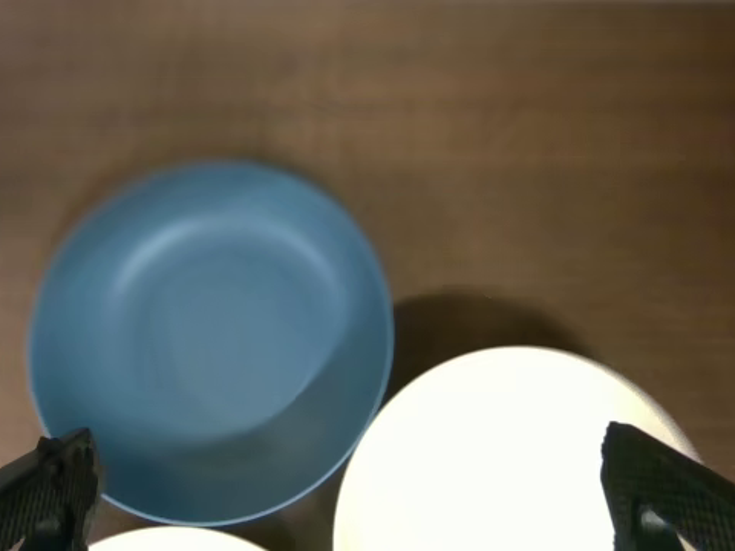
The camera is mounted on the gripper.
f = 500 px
i need the depth for the cream bowl near [513, 444]
(Unit: cm) A rough figure will do. Just the number.
31
What depth would a depth sensor at the camera report for the blue bowl near [210, 331]? (Unit: cm) A rough figure will do. Just the number.
31
Which is nearer in depth, point [429, 365] or point [210, 504]?
point [210, 504]
Does point [264, 507] fall at a range of less than 40 cm from the camera?
Yes
